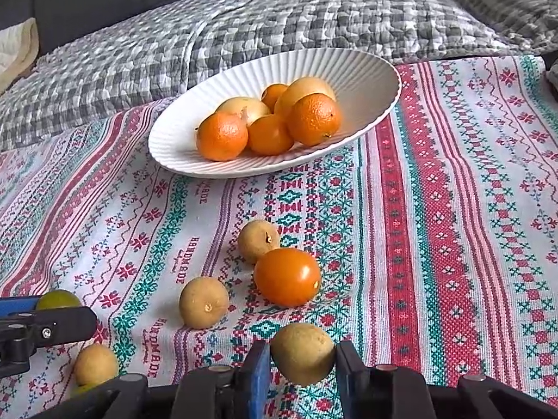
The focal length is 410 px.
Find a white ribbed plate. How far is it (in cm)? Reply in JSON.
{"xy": [366, 86], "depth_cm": 31.3}
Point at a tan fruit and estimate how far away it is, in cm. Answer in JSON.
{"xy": [303, 350], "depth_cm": 13.4}
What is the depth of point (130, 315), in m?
0.23
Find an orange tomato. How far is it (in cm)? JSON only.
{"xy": [285, 273], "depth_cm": 20.4}
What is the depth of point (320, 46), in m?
0.40
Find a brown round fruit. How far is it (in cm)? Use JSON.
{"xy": [261, 237], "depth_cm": 23.0}
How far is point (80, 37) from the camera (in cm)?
88.0
